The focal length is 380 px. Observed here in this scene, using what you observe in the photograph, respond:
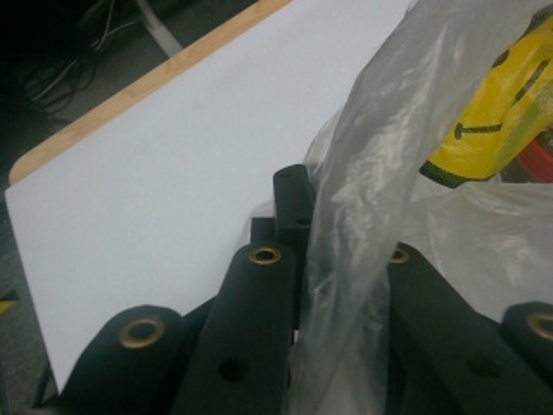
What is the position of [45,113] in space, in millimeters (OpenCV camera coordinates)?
(-916, -374, 1493)

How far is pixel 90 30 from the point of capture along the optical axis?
5.537 ft

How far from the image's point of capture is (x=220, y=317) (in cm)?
6.1

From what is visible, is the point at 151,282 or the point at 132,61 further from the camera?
the point at 132,61

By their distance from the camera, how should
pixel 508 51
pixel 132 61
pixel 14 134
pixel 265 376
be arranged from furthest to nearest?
pixel 132 61
pixel 14 134
pixel 508 51
pixel 265 376

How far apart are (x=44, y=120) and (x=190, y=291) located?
4.853ft

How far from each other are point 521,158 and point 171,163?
245 mm

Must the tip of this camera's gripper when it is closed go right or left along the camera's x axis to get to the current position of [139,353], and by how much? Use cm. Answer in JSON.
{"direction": "left", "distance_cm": 3.2}

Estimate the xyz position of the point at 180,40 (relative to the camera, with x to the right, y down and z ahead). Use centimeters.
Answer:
(-39.2, -68.3, 153.7)

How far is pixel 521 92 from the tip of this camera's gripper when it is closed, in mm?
109

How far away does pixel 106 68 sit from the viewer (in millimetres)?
1573

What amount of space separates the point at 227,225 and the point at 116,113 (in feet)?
0.640

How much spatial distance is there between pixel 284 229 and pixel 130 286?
21.1 centimetres

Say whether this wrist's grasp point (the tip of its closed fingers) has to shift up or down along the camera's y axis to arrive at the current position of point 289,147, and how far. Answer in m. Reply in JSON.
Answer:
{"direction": "up", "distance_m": 0.048}

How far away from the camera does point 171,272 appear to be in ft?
0.857

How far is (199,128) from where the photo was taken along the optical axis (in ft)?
1.065

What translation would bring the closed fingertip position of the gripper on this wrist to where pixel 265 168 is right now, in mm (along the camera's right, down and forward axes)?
(-20, -32, 175)

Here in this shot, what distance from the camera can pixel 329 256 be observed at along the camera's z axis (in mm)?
81

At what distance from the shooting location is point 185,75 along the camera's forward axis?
0.365m

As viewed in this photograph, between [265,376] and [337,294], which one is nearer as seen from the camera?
[265,376]

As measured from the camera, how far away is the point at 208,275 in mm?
254

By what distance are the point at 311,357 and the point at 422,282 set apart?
29 mm

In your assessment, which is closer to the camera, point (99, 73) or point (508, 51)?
point (508, 51)

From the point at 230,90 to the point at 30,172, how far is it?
215mm

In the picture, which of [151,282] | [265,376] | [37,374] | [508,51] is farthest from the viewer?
[37,374]

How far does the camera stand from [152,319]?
0.063 metres

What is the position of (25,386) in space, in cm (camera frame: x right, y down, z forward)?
(-66.5, 47.4, 99.3)
